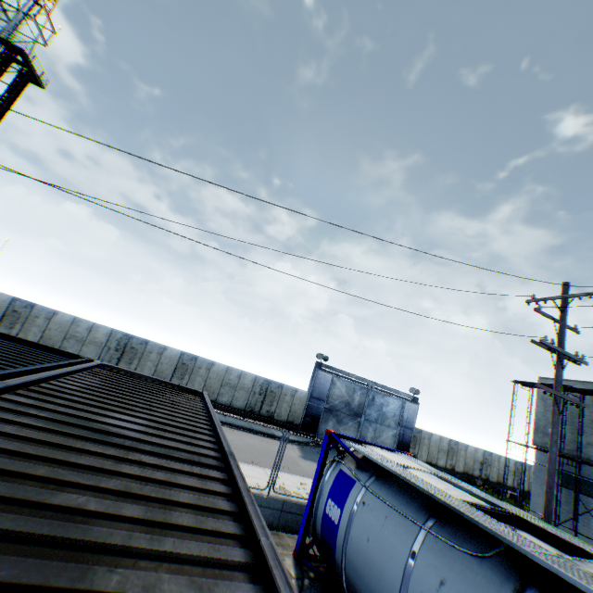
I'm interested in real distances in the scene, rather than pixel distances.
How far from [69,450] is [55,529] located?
1.11 metres

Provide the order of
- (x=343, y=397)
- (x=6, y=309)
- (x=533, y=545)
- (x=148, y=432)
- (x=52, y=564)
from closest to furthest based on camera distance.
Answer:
1. (x=52, y=564)
2. (x=148, y=432)
3. (x=533, y=545)
4. (x=6, y=309)
5. (x=343, y=397)

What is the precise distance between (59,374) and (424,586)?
618 centimetres

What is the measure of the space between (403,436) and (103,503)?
30.9 meters

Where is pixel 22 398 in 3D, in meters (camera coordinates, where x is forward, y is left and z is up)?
(3.18, 2.93, -1.10)

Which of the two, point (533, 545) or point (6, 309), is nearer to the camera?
point (533, 545)

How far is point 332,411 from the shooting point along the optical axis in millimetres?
25953

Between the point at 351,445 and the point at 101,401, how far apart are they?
544cm

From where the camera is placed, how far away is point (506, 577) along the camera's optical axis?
370 cm

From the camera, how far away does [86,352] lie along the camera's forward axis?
20312 millimetres

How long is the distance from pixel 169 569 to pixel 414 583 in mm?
4732

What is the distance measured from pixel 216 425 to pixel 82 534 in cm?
288

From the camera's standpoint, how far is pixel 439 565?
428 centimetres

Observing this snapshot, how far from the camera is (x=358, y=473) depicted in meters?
6.76

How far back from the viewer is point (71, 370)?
489 cm

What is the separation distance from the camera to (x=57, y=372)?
173 inches

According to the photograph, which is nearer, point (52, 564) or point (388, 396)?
point (52, 564)

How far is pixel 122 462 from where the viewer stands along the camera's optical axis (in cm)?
253

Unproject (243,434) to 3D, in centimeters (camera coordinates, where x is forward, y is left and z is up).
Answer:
(1906, 343, -885)

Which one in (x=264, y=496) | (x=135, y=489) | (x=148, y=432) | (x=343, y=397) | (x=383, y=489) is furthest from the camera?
(x=343, y=397)

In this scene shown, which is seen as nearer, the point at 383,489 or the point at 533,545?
the point at 533,545

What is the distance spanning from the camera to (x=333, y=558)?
6.29 meters

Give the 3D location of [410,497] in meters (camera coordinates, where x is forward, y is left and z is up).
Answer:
(5.46, -2.11, -3.69)
